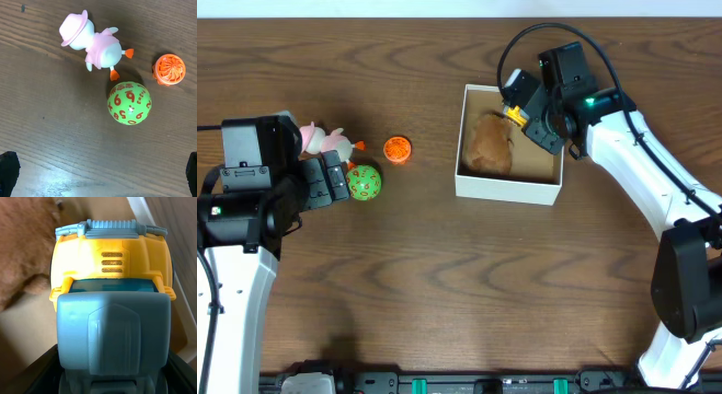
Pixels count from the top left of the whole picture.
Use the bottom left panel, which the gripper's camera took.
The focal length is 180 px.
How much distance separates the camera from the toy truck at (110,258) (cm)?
7.6 centimeters
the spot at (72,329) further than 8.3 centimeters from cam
no
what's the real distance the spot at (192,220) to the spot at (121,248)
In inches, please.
8.6 inches
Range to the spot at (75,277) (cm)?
7.9 centimeters
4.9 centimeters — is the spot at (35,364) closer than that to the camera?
no
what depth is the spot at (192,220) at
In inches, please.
9.3 inches
